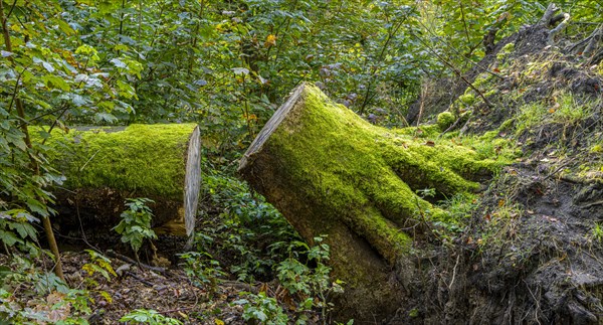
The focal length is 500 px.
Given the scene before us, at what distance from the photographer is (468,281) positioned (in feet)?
11.2

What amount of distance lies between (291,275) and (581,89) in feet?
9.98

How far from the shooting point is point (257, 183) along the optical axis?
12.9ft

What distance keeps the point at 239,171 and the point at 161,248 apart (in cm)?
114

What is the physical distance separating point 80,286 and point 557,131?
3865 millimetres

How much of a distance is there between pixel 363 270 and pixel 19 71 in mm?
2624

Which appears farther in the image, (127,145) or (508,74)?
(508,74)

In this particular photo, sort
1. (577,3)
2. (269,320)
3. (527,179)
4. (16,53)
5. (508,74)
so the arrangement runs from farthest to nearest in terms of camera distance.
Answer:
(577,3) > (508,74) > (527,179) > (269,320) > (16,53)

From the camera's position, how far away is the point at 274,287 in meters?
3.86

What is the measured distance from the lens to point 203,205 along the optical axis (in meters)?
5.37

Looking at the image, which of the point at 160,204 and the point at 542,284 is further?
the point at 160,204

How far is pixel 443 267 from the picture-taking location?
357cm

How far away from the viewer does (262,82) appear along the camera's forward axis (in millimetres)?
4863

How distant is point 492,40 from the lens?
6957 mm

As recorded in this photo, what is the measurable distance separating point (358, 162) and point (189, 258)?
4.97 ft

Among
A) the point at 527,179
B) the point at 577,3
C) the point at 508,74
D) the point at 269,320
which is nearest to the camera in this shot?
the point at 269,320

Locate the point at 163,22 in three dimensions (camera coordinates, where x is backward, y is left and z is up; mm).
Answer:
(-5539, 1517, 1533)

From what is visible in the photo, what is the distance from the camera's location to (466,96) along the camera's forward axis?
551cm

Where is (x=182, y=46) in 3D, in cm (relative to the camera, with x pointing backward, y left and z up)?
(-507, 120, 116)

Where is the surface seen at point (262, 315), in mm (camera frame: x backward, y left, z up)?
(-2971, 228, -899)

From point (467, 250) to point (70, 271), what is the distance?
288 cm

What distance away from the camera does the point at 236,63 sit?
579cm

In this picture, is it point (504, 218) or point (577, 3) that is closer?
point (504, 218)
